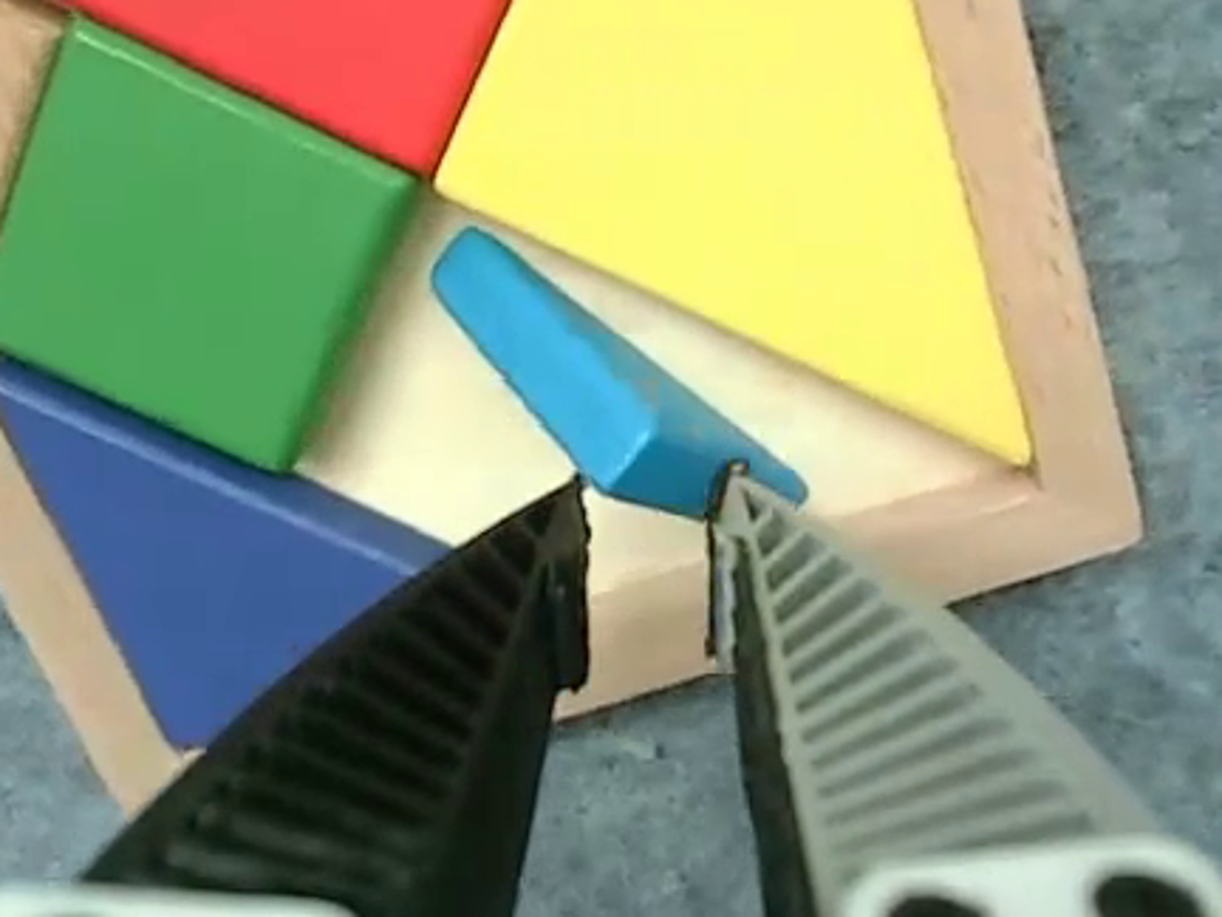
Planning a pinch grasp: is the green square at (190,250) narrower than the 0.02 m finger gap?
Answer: No
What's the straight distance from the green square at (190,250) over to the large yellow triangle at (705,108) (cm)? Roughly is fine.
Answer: 5
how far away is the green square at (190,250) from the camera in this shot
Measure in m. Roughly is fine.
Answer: 0.13
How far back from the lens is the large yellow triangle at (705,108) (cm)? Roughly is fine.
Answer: 12
